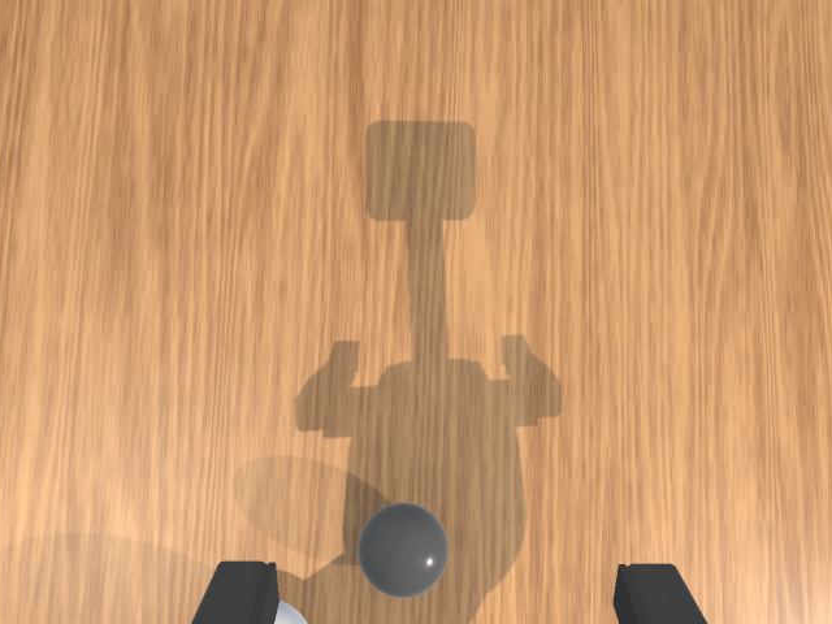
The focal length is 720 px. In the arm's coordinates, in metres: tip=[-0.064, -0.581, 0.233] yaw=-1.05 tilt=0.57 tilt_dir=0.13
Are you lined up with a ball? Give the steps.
Ball: pixel (403, 550)
Spot straight below the gripper: (316, 460)
Offset right in the picture ≈ 0.035 m
Offset up in the picture ≈ -0.035 m
Picture right, in the arm's axes = (cos(yaw), sin(yaw)) = (cos(-1.05), sin(-1.05)) = (0.498, -0.867)
Picture up, in the arm's axes = (-sin(yaw), cos(yaw)) = (0.867, 0.498)
Move = offset right * picture right + offset up * picture up = 0.035 * (0.498, -0.867) + (-0.035) * (0.867, 0.498) = (-0.013, -0.048) m
New position = tip + move = (-0.064, -0.581) + (-0.013, -0.048) = (-0.077, -0.629) m
Distance to move = sqrt((-0.013)^2 + (-0.048)^2) = 0.050 m
Lined up (within 0.02 m)? 0.050 >= 0.02, so no
